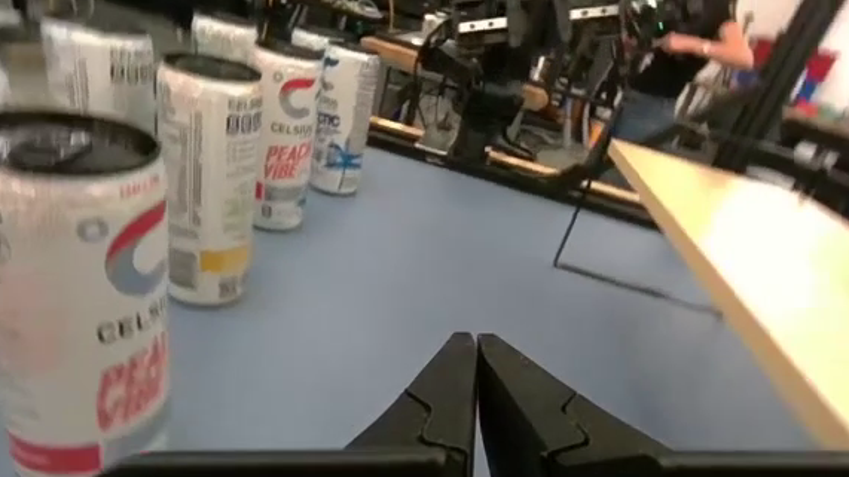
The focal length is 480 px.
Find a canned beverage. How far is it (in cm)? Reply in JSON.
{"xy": [287, 64], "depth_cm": 39.3}
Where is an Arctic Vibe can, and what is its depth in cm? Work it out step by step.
Location: (351, 72)
Endpoints: (330, 191), (355, 45)
Apparent size = √((355 − 330)² + (191 − 45)²) = 148 px
True size ≈ 16.4 cm
Distance from the camera = focal length × true size / apparent size = 480 × 16.4 / 148 = 53.2 cm
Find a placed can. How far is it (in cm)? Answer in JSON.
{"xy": [222, 30], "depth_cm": 44.7}
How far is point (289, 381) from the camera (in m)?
0.337
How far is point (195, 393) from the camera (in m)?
0.306
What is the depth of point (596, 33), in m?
0.572
